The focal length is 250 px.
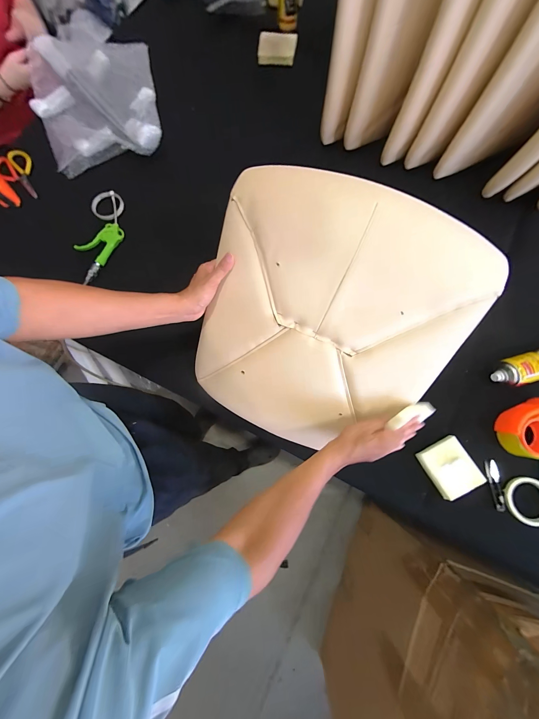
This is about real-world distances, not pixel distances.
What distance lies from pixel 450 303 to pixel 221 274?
0.382 metres

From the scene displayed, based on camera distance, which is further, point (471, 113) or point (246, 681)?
point (246, 681)

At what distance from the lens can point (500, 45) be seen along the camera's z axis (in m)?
0.476

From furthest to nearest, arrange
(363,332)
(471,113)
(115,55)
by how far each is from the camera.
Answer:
(115,55) → (471,113) → (363,332)

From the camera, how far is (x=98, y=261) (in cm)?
65.8

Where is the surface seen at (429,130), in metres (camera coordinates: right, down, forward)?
(0.406, -0.578, 0.627)

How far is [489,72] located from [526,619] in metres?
1.149

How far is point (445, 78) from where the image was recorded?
540 millimetres

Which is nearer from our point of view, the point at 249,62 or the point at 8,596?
the point at 8,596

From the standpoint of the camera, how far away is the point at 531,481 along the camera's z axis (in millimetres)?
543

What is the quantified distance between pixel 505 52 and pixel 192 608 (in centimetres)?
101.1

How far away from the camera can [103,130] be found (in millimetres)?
707

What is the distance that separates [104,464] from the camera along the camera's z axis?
35.9 centimetres

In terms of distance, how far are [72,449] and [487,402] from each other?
815 millimetres

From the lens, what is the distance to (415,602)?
766 mm

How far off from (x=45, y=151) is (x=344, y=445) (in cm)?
139.5

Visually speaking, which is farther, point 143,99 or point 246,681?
point 246,681

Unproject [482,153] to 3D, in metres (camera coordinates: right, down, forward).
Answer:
(0.594, -0.574, 0.689)

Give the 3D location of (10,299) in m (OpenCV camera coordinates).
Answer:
(-0.337, -0.078, 0.322)

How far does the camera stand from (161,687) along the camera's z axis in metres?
0.191

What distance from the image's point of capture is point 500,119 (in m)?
0.593

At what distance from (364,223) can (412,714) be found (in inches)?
44.05

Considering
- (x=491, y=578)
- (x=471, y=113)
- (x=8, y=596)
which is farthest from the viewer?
(x=491, y=578)
